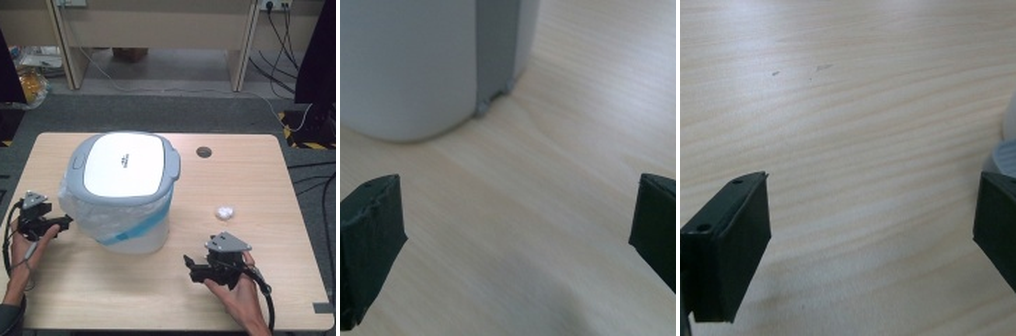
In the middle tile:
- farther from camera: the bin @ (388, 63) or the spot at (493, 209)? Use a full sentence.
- Between the bin @ (388, 63) and the spot at (493, 209), the one lying at greater depth is the spot at (493, 209).
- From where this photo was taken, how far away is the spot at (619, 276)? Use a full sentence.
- Seen from the camera, the spot at (619, 276) lies at a depth of 14.7 centimetres.
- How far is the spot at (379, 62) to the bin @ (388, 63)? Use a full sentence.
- The distance of the spot at (379, 62) from the bin @ (388, 63) is about 0.4 centimetres.
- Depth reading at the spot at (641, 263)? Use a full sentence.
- From the viewpoint of this photo, the spot at (641, 263) is 15.1 centimetres away.
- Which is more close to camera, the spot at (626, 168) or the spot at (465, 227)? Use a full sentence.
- The spot at (626, 168) and the spot at (465, 227) differ in depth, and the closer of them is the spot at (465, 227).
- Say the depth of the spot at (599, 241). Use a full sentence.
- As far as I can tell, the spot at (599, 241) is 15.6 centimetres from the camera.
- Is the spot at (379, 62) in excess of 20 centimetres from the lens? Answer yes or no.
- no
